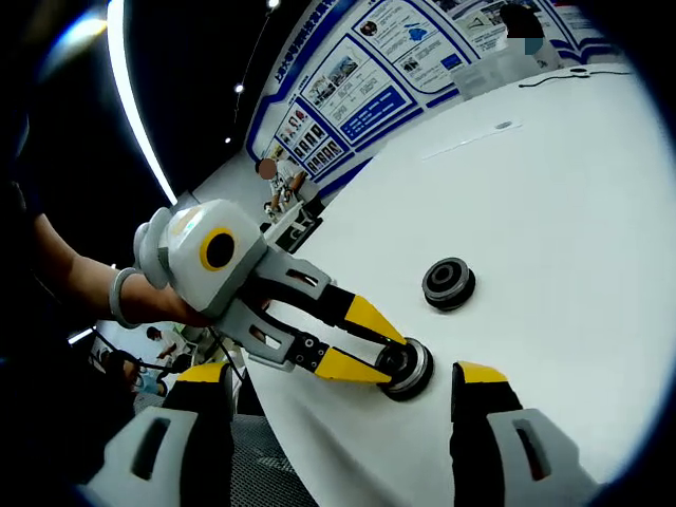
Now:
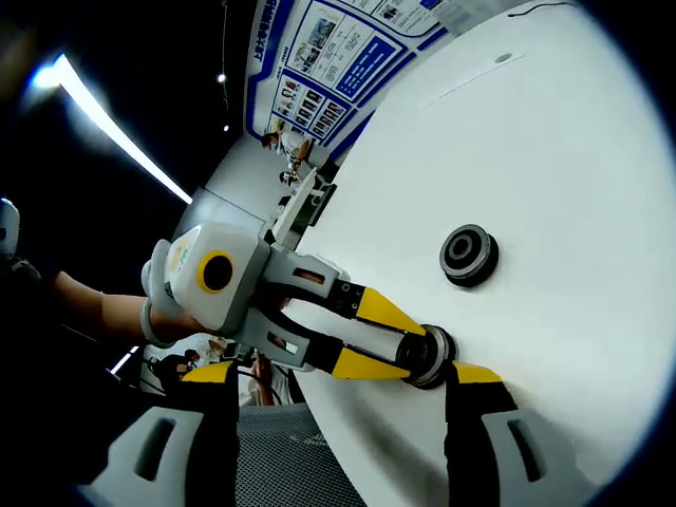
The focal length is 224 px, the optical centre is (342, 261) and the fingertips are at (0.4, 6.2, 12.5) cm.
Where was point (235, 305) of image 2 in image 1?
[224, 290]
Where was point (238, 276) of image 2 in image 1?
[236, 259]
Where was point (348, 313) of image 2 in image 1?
[335, 316]
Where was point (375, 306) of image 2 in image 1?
[363, 313]
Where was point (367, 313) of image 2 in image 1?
[354, 317]
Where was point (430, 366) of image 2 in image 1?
[407, 375]
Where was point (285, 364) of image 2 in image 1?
[264, 361]
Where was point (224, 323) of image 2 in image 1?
[209, 305]
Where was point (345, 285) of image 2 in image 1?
[337, 290]
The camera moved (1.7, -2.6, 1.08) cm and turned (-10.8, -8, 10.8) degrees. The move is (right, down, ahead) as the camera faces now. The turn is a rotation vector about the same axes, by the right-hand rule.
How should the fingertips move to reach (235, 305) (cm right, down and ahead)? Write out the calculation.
Match in image 1: (224, 290)
Lens distortion: small
Without the rotation = (224, 290) rotated by (10.8, 8, -10.8) degrees = (266, 265)
Disparity in y = 265 − 305 = -40 px
Pixels from centre = 265 − 261 = 4 px
Depth = (focal length × move down − pixels from centre × move ahead) / disparity = (224 × (-2.6) − 4 × 1.08) / (-40) = (-582.4 − 4.32) / (-40) = -586.72 / (-40) = 14.7 cm
Right of the camera ≈ -7.8 cm
Down from the camera ≈ 3.2 cm
From the fingertips = (right, down, depth) − fingertips = (-7.8, 3.2, 14.7) − (0.4, 6.2, 12.5) = (-8.2, -3.0, 2.2) cm
Would the fingertips close on that exact spot? no
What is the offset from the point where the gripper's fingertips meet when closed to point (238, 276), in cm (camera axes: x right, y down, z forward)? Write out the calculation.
Match in image 1: (236, 259)
Lens distortion: small
Without the rotation = (236, 259) rotated by (10.8, 8, -10.8) degrees = (269, 234)
Disparity in y = 234 − 276 = -42 px
Pixels from centre = 234 − 261 = -27 px
Depth = (focal length × move down − pixels from centre × move ahead) / disparity = (224 × (-2.6) − (-27) × 1.08) / (-42) = (-582.4 − (-29.16)) / (-42) = -553.24 / (-42) = 13.2 cm
Right of the camera ≈ -6.6 cm
Down from the camera ≈ 1.0 cm
From the fingertips = (right, down, depth) − fingertips = (-6.6, 1.0, 13.2) − (0.4, 6.2, 12.5) = (-7.0, -5.2, 0.7) cm
Would the fingertips close on that exact spot? no
